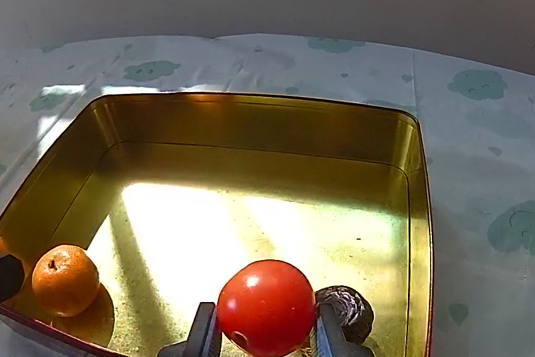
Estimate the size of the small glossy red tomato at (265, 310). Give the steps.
Physical span ~ 2.9 cm
Opposite edges: (240, 347), (295, 267)
Span in the image = sqrt((295 - 240)**2 + (347 - 267)**2) = 97 px
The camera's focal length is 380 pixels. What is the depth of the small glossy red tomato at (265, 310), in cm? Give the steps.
Depth = focal length * physical span / span in the image = 380 * 2.9 / 97 = 11.4 cm
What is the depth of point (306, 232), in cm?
22.8
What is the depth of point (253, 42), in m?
0.392
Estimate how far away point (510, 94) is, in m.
0.308
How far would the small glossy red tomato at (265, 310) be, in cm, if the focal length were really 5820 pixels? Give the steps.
Depth = focal length * physical span / span in the image = 5820 * 2.9 / 97 = 174.0 cm
